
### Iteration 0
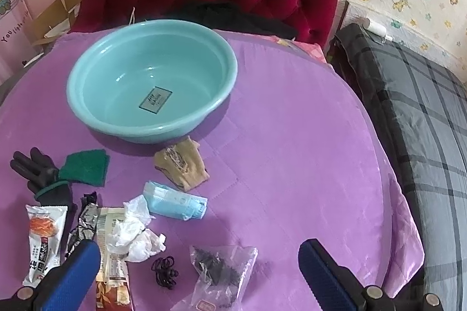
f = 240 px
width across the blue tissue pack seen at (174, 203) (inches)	1.5

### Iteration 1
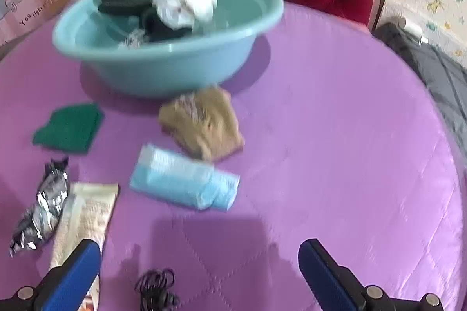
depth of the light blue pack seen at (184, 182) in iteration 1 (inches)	7.1
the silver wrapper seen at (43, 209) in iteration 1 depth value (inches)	7.4
